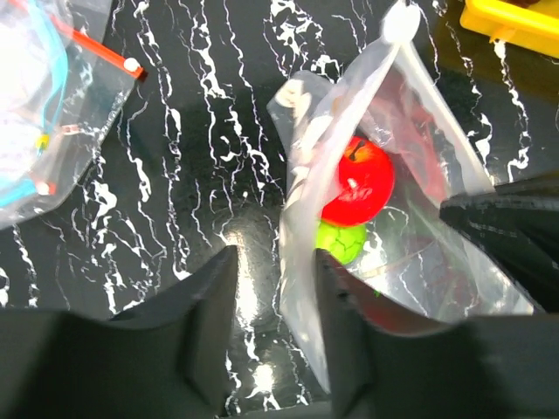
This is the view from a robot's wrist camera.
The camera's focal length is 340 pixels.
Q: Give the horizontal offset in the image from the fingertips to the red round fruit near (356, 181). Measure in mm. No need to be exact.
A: right by 65 mm
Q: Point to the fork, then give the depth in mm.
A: no fork in view
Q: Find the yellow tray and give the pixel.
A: (511, 22)
